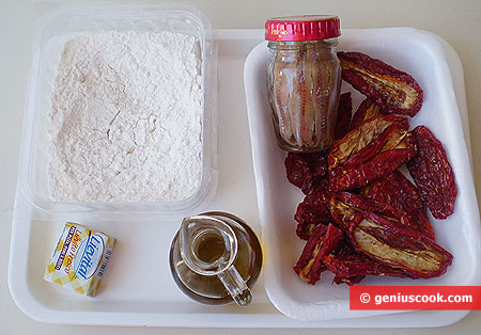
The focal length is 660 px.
Prompt: Grasp planning: width of the glass jar with red lid seen at (304, 80)?
a: 2 in
b: 1 in
Response: a

Prompt: Is it the sun-dried tomato seen at (398, 245) or the red jar lid seen at (303, 28) that's larger?
a: the sun-dried tomato
b: the red jar lid
Response: a

Prompt: Work out how long the glass jar with red lid seen at (304, 80) is.
a: 2 in
b: 1 in
c: 3 in
Response: c

Prompt: open gripper how much for the sun-dried tomato seen at (398, 245), in inches? Roughly is fine.
Response: 1 in.

